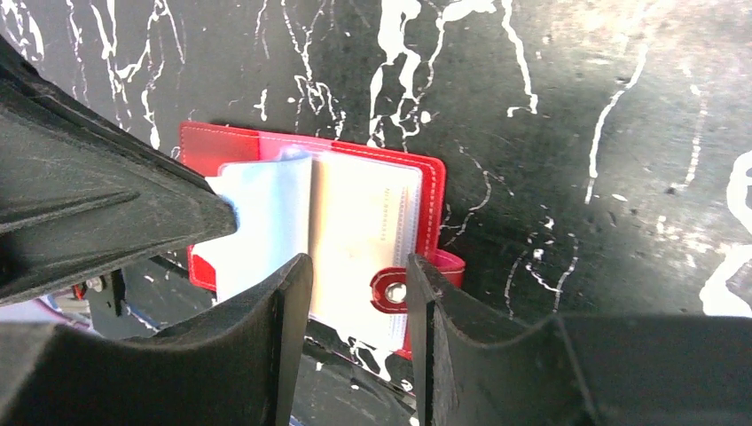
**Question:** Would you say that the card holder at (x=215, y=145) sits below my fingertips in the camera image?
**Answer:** No.

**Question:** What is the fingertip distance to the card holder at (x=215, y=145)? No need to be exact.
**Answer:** 118 mm.

